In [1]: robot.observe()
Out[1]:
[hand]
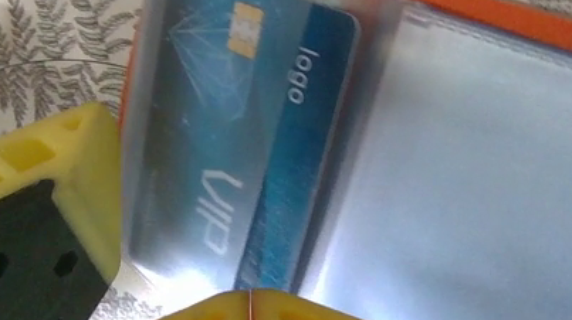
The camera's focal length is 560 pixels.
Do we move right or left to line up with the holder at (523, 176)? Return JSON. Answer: {"result": "right"}
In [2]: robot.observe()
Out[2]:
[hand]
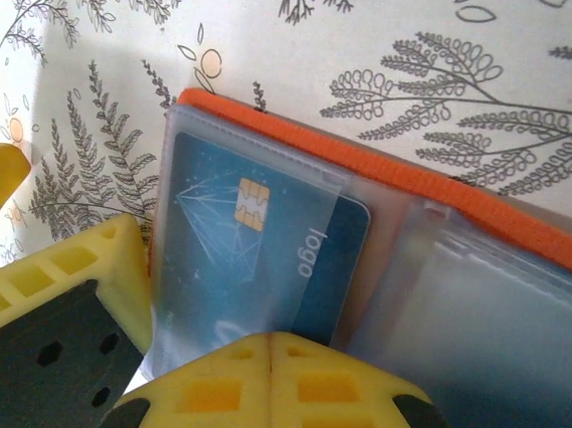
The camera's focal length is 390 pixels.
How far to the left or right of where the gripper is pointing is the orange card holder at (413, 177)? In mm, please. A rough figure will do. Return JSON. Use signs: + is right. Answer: {"right_mm": 27}
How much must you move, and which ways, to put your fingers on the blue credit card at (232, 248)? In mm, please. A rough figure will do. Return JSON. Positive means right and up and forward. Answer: {"right_mm": -9, "up_mm": 20, "forward_mm": 14}
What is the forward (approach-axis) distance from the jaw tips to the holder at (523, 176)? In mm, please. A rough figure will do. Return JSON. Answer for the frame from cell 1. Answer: {"result_mm": 10}
